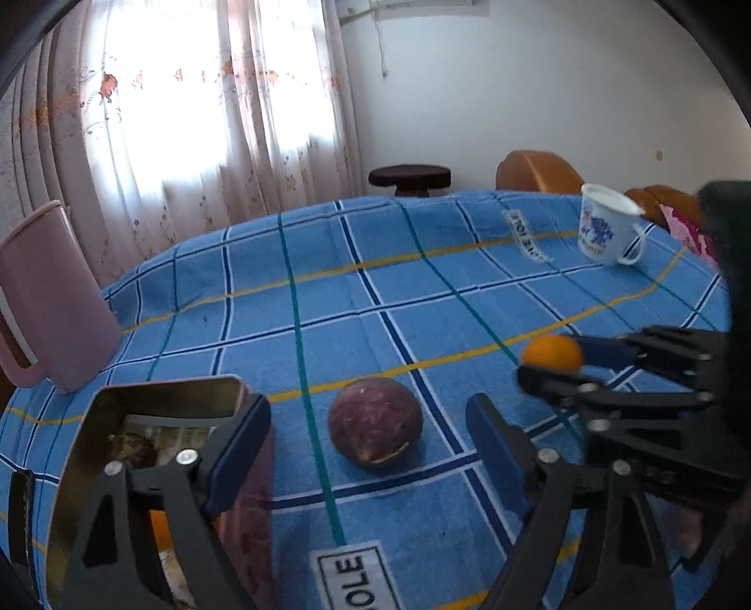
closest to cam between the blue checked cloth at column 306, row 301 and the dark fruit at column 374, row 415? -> the dark fruit
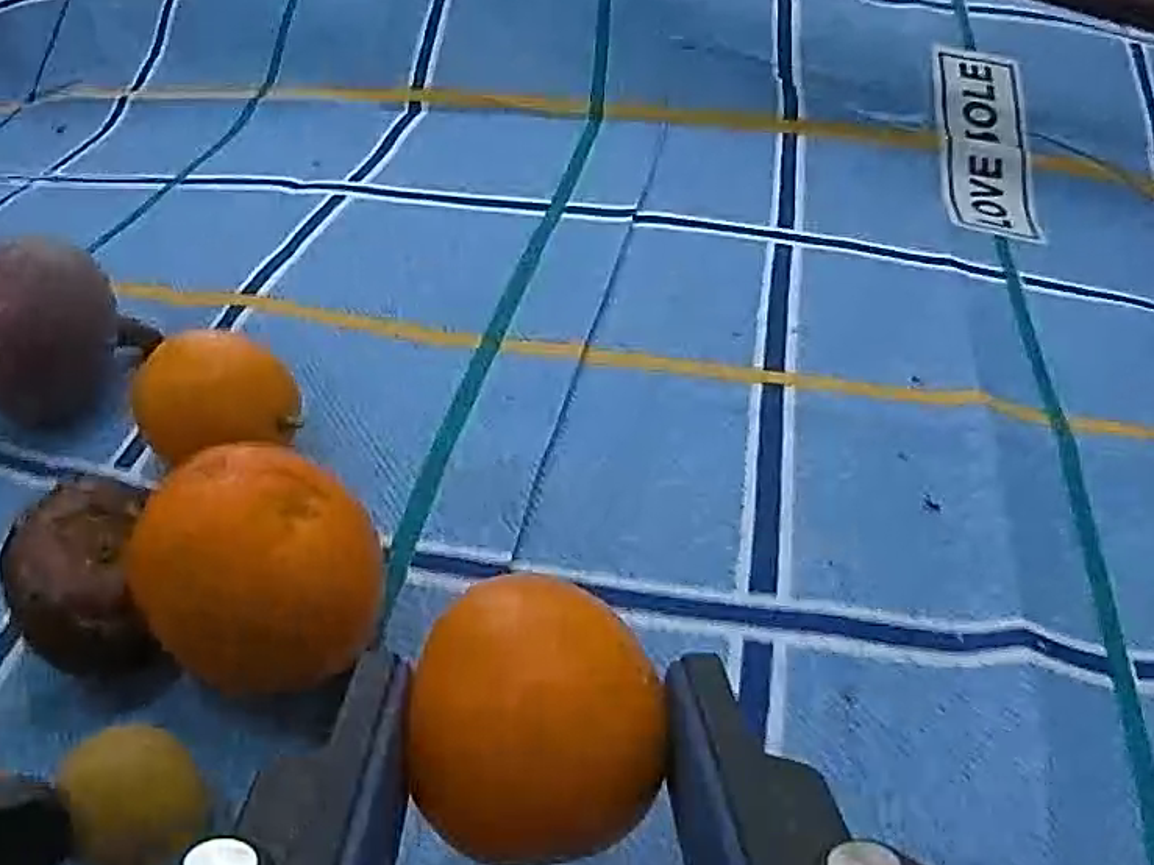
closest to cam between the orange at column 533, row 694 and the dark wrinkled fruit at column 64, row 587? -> the orange
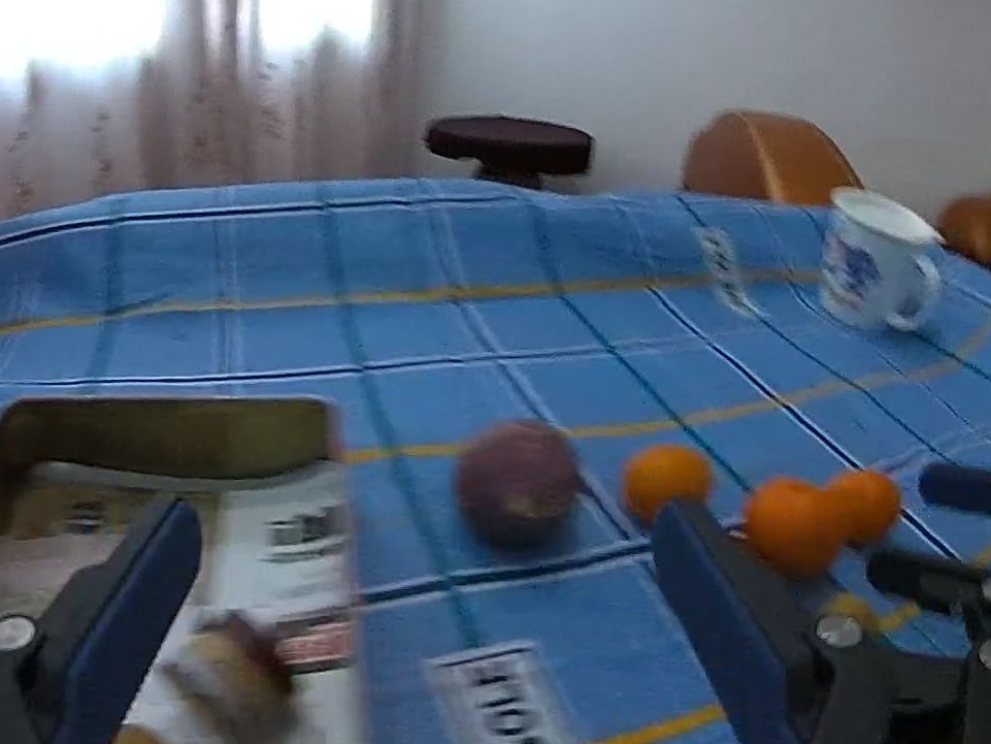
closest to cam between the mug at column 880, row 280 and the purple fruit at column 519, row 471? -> the purple fruit
